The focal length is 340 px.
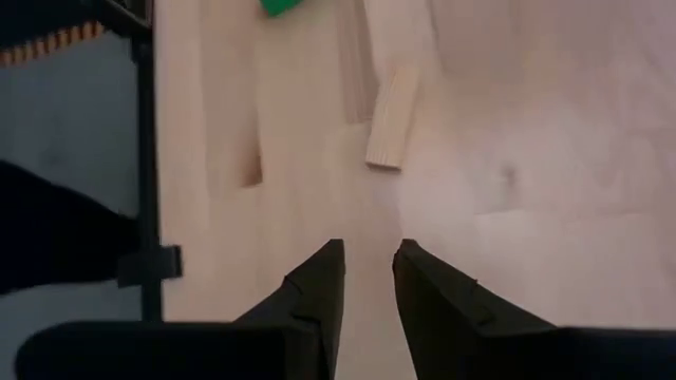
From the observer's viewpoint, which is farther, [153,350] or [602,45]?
[602,45]

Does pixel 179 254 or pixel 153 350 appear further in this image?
pixel 179 254

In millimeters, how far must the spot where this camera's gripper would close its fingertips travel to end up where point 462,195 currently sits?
130

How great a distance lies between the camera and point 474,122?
224mm

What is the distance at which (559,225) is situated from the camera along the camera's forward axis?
20.4cm

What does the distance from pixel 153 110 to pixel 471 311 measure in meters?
0.301

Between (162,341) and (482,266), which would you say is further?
(482,266)

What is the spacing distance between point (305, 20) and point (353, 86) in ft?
0.226

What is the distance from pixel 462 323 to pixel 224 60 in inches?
10.91

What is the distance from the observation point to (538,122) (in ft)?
0.704

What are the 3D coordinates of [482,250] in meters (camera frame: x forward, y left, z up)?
(0.212, -0.088, -0.037)

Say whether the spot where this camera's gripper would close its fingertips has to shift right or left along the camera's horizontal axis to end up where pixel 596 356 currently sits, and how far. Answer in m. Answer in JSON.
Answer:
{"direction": "right", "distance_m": 0.016}

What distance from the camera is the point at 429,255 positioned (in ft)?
0.302

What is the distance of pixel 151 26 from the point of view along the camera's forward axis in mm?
292

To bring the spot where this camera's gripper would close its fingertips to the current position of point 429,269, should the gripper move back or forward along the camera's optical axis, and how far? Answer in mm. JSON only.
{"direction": "back", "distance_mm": 28}

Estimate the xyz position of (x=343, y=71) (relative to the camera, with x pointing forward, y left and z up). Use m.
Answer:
(0.251, -0.003, 0.089)

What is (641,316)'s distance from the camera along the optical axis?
188mm

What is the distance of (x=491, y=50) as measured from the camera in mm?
228

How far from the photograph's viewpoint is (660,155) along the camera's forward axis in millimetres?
197

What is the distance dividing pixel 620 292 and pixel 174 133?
0.324 meters

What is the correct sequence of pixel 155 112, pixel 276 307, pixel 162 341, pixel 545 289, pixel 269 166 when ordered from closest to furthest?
pixel 162 341, pixel 276 307, pixel 545 289, pixel 269 166, pixel 155 112

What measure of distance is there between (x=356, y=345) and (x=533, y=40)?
0.757 feet

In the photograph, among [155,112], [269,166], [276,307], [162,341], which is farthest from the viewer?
[155,112]

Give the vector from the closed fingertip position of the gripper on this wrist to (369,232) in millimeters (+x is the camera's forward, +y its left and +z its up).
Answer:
(120, -9, -9)

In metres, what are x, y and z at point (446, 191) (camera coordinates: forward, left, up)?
(0.222, -0.069, 0.000)

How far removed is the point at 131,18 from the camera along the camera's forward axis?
10.62 inches

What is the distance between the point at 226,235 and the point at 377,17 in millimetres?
196
